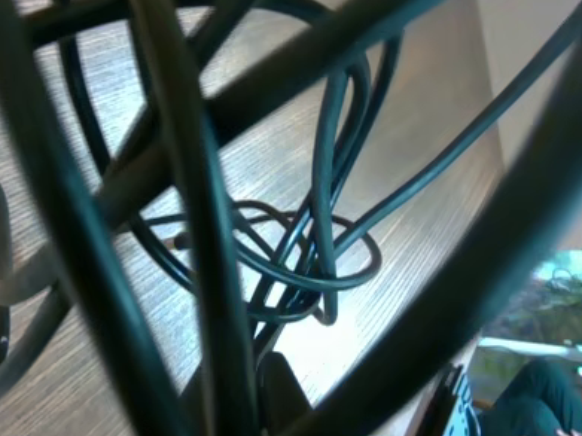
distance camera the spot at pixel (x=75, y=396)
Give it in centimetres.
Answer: The camera is 22.4 cm from the spot at pixel (x=75, y=396).
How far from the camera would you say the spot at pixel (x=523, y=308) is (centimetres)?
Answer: About 254.4 cm.
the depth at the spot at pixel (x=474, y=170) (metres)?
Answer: It's about 0.722 m away.
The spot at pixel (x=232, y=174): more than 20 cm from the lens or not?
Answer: yes
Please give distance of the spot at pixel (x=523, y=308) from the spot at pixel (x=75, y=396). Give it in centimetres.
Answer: Close to 266.7 cm.
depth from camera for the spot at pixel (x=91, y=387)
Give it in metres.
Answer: Maybe 0.231 m.
